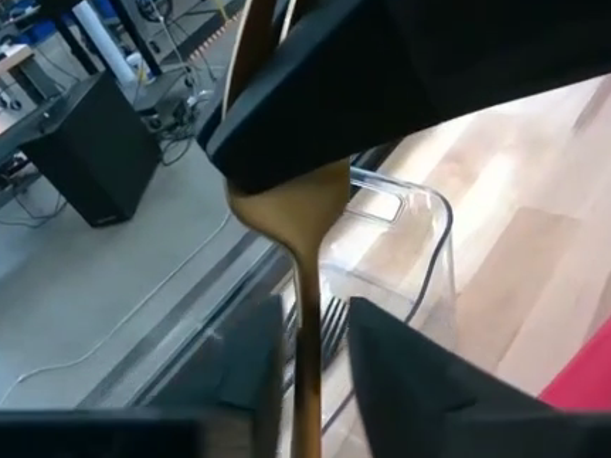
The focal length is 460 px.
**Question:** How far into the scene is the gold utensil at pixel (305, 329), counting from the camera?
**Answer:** 0.3 feet

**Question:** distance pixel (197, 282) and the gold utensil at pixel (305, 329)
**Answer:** 5.7 feet

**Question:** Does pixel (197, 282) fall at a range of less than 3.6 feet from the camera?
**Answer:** nope

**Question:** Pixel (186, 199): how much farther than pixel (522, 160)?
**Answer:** 6.1 feet

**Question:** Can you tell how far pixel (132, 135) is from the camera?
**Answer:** 8.0 feet

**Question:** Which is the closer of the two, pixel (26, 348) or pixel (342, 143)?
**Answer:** pixel (342, 143)

